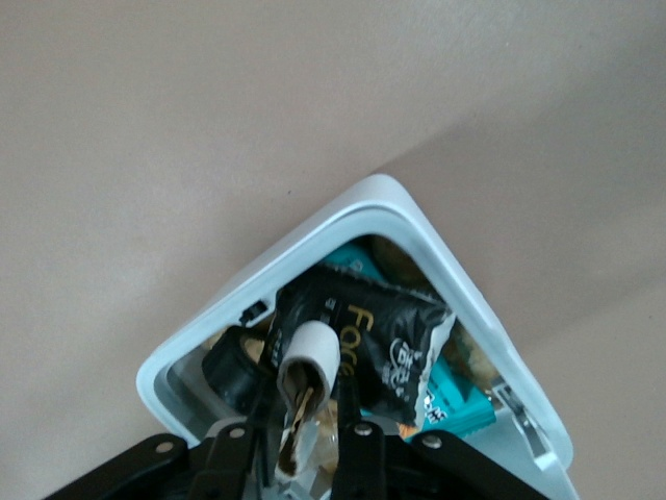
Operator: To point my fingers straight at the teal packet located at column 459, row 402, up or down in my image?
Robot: Down
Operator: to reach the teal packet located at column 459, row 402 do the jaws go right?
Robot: Yep
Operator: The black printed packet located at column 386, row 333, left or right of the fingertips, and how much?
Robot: Right: 30 millimeters
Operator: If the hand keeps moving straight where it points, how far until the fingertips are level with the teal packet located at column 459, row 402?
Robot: 17 millimeters
